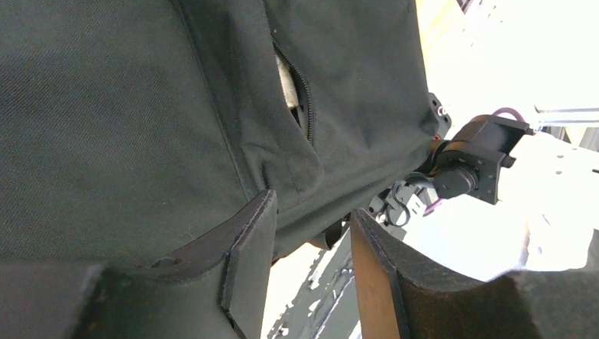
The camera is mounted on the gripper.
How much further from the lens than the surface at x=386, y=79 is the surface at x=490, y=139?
47 millimetres
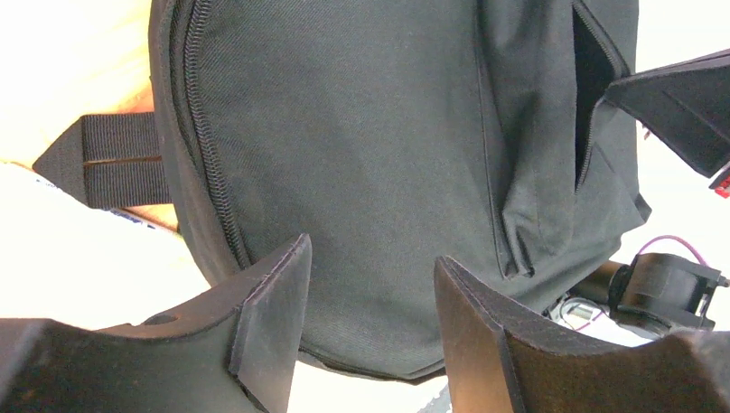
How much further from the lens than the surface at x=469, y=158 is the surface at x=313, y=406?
74 millimetres
